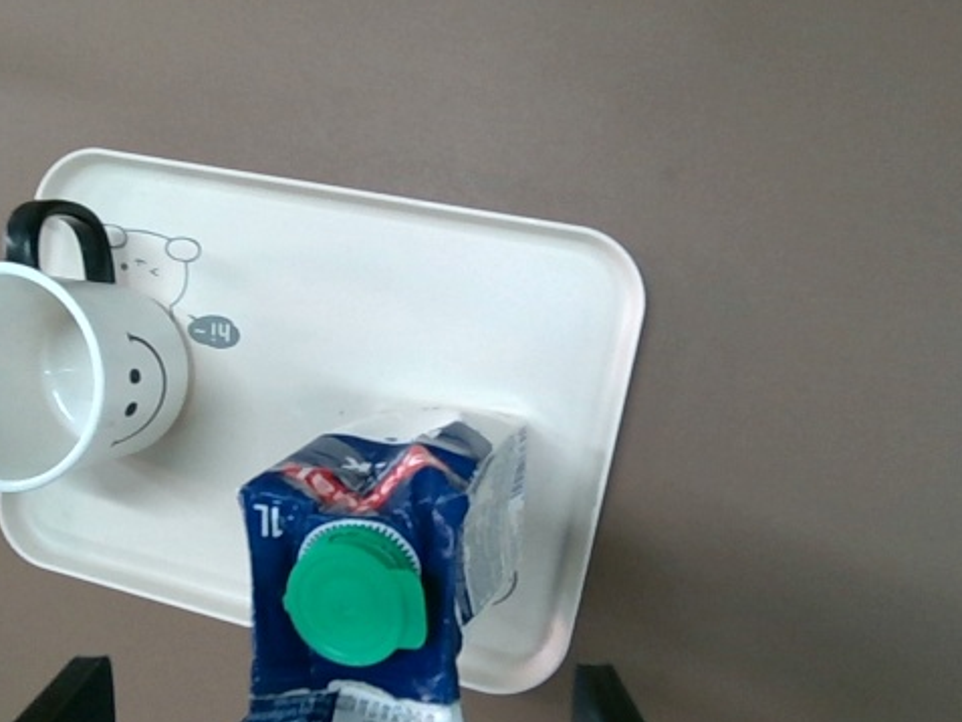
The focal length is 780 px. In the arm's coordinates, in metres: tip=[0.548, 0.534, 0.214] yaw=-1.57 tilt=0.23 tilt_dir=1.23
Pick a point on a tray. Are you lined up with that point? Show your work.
Tray: at (331, 305)
Spot straight below the gripper: (371, 652)
Offset right in the image ~ -0.067 m
Offset up in the image ~ 0.096 m
Image right, in the arm's axes = (cos(yaw), sin(yaw)) = (cos(-1.57), sin(-1.57)) = (0.001, -1.000)
Image up, in the arm's axes = (-sin(yaw), cos(yaw)) = (1.000, 0.001)
Move = offset right * image right + offset up * image up = -0.067 * (0.001, -1.000) + 0.096 * (1.000, 0.001) = (0.096, 0.067) m
New position = tip + move = (0.548, 0.534) + (0.096, 0.067) = (0.644, 0.601) m
Length of the move = sqrt(0.096**2 + 0.067**2) = 0.117 m
Lined up (within 0.02 m)? 0.117 >= 0.02, so no
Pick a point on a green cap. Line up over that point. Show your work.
Green cap: at (353, 595)
Spot straight below the gripper: (371, 652)
Offset right in the image ~ -0.004 m
Offset up in the image ~ 0.013 m
Image right, in the arm's axes = (cos(yaw), sin(yaw)) = (cos(-1.57), sin(-1.57)) = (0.001, -1.000)
Image up, in the arm's axes = (-sin(yaw), cos(yaw)) = (1.000, 0.001)
Move = offset right * image right + offset up * image up = -0.004 * (0.001, -1.000) + 0.013 * (1.000, 0.001) = (0.013, 0.004) m
New position = tip + move = (0.548, 0.534) + (0.013, 0.004) = (0.561, 0.538) m
Length of the move = sqrt(0.013**2 + 0.004**2) = 0.014 m
Lined up already (within 0.02 m)? 0.014 < 0.02, so yes
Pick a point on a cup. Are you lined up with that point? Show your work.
Cup: at (41, 376)
Spot straight below the gripper: (371, 652)
Offset right in the image ~ -0.221 m
Offset up in the image ~ 0.064 m
Image right, in the arm's axes = (cos(yaw), sin(yaw)) = (cos(-1.57), sin(-1.57)) = (0.001, -1.000)
Image up, in the arm's axes = (-sin(yaw), cos(yaw)) = (1.000, 0.001)
Move = offset right * image right + offset up * image up = -0.221 * (0.001, -1.000) + 0.064 * (1.000, 0.001) = (0.064, 0.221) m
New position = tip + move = (0.548, 0.534) + (0.064, 0.221) = (0.612, 0.755) m
Length of the move = sqrt(0.064**2 + 0.221**2) = 0.230 m
Lined up (within 0.02 m)? 0.230 >= 0.02, so no
